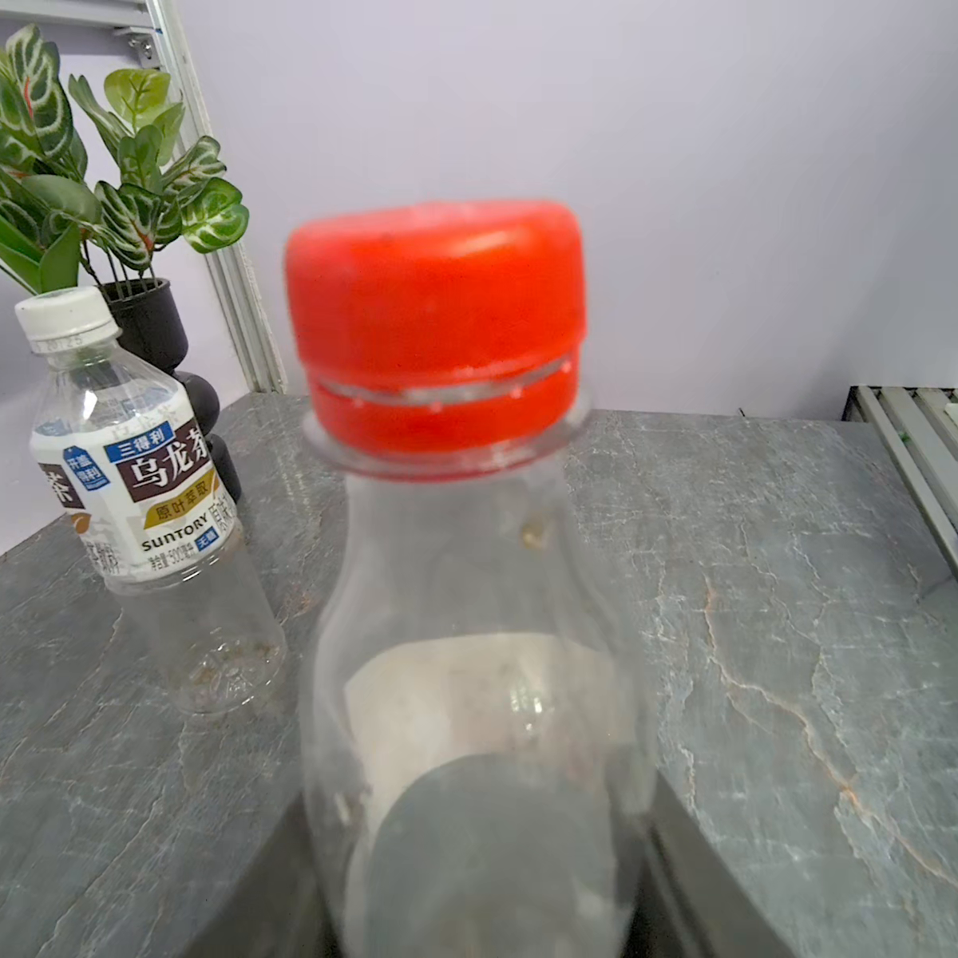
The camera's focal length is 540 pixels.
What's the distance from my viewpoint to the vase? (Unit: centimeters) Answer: I'd say 38.8 cm.
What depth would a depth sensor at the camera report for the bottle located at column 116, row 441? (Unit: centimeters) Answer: I'd say 21.7 cm.
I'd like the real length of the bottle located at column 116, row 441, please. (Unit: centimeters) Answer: About 21.5 cm.
